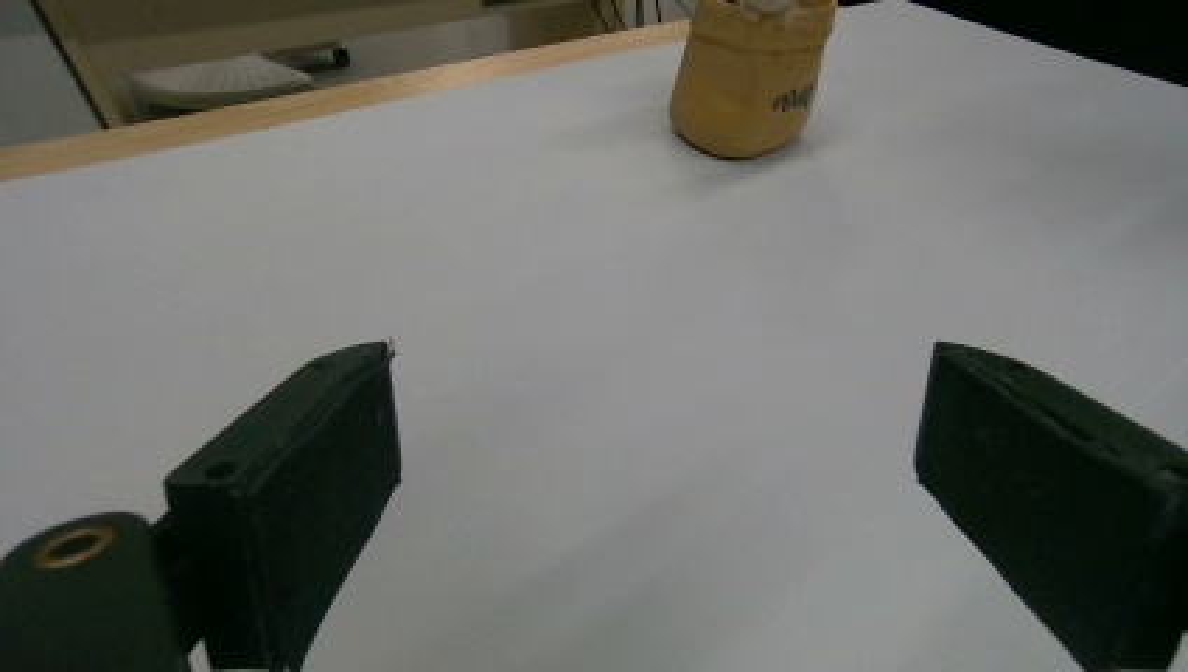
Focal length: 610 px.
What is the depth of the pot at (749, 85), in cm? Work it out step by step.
True size ≈ 7.8 cm
Edge pixels: (681, 56), (817, 89)
Size in the image = √((817 - 681)² + (89 - 56)²) = 140 px
Distance from the camera = focal length · true size / size in the image = 610 · 7.8 / 140 = 34.0 cm
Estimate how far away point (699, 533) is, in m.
0.179
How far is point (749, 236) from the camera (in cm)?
29.3
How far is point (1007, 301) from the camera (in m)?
0.264
